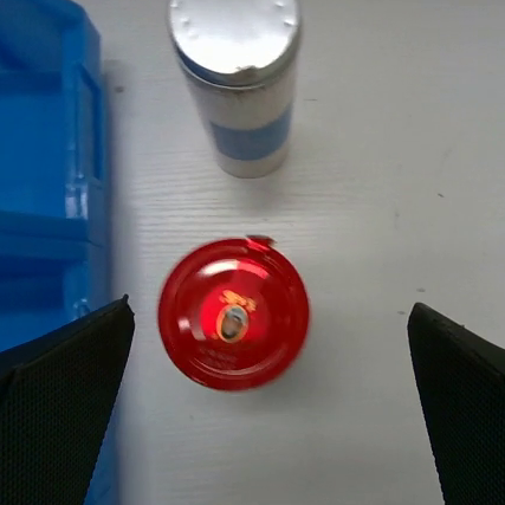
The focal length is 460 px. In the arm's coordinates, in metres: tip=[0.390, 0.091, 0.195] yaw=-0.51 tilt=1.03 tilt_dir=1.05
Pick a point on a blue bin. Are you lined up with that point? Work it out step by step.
Blue bin: at (8, 156)
Going straight down, the gripper lands at: (271, 316)
Offset right in the picture ~ -0.194 m
Offset up in the picture ~ 0.118 m
Picture right, in the arm's axes = (cos(yaw), sin(yaw)) = (cos(-0.51), sin(-0.51)) = (0.873, -0.488)
Picture up, in the arm's axes = (-sin(yaw), cos(yaw)) = (0.488, 0.873)
Move = offset right * picture right + offset up * picture up = -0.194 * (0.873, -0.488) + 0.118 * (0.488, 0.873) = (-0.112, 0.198) m
Goal = tip + move = (0.390, 0.091) + (-0.112, 0.198) = (0.278, 0.289) m
Distance to move = sqrt((-0.112)**2 + 0.198**2) = 0.227 m
Lined up (within 0.02 m)? 0.227 >= 0.02, so no
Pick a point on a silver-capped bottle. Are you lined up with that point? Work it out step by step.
Silver-capped bottle: at (234, 18)
Going straight down, the gripper lands at: (271, 316)
Offset right in the picture ~ -0.017 m
Offset up in the picture ~ 0.127 m
Picture right, in the arm's axes = (cos(yaw), sin(yaw)) = (cos(-0.51), sin(-0.51)) = (0.873, -0.488)
Picture up, in the arm's axes = (-sin(yaw), cos(yaw)) = (0.488, 0.873)
Move = offset right * picture right + offset up * picture up = -0.017 * (0.873, -0.488) + 0.127 * (0.488, 0.873) = (0.047, 0.119) m
Goal = tip + move = (0.390, 0.091) + (0.047, 0.119) = (0.437, 0.210) m
Distance to move = sqrt(0.047**2 + 0.119**2) = 0.128 m
Lined up (within 0.02 m)? 0.128 >= 0.02, so no
